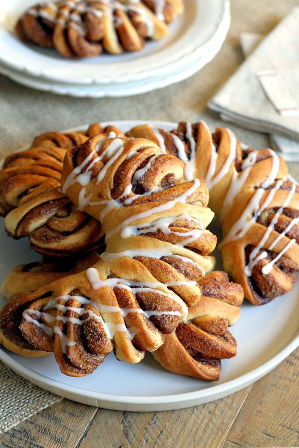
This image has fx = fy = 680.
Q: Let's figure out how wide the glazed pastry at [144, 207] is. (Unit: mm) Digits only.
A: 89
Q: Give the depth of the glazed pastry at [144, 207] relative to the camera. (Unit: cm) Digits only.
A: 51.5
